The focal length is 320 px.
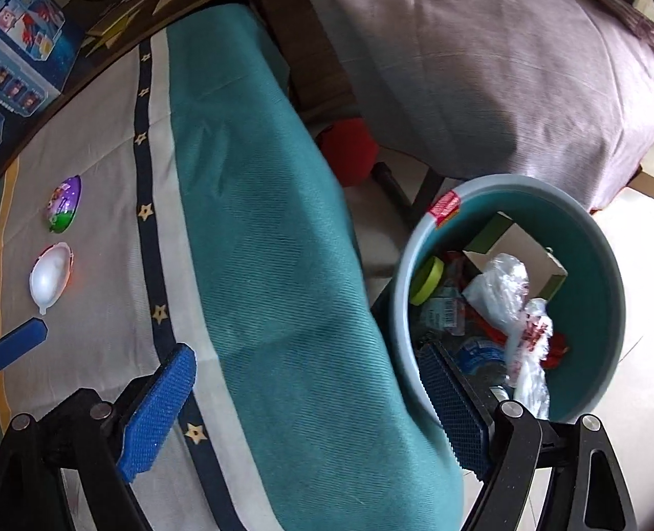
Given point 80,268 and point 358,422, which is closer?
point 358,422

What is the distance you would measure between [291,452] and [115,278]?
19.4 cm

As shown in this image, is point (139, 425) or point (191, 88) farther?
point (191, 88)

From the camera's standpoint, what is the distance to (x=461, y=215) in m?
0.275

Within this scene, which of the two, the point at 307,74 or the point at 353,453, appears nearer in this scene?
the point at 353,453

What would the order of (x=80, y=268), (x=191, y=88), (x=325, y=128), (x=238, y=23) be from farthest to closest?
(x=325, y=128), (x=238, y=23), (x=191, y=88), (x=80, y=268)

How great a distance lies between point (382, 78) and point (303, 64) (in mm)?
241

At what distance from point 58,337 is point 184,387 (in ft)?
0.807

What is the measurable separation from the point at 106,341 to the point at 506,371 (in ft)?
1.080

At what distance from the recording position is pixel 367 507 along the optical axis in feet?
0.498

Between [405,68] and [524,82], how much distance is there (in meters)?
0.133

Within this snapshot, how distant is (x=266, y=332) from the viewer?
0.622 feet

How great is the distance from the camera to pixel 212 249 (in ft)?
0.688

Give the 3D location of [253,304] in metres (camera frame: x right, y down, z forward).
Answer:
(-0.046, 0.024, 0.193)

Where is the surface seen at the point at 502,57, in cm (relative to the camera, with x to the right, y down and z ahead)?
(17.9, -20.5, 22.6)

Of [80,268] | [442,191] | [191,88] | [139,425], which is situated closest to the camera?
[139,425]

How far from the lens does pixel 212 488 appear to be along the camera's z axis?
6.53 inches

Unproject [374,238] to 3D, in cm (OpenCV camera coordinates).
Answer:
(10.5, -5.9, 69.2)

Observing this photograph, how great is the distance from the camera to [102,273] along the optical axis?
0.224m

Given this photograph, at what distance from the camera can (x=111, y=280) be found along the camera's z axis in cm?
22.1

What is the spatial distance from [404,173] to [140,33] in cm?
62.4

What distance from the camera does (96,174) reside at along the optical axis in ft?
0.858

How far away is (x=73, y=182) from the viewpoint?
25.7cm
